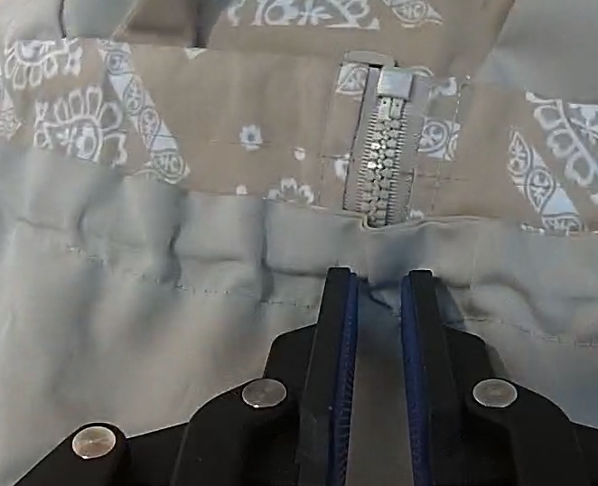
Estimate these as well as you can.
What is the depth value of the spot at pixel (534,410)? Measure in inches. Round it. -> ~3 inches
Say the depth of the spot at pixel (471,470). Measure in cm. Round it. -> ~8 centimeters
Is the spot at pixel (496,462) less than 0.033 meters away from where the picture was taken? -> no
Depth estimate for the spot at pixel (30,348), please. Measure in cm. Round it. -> ~17 centimeters
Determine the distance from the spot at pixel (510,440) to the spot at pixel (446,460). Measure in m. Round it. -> ~0.01 meters
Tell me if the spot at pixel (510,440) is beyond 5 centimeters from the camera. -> yes
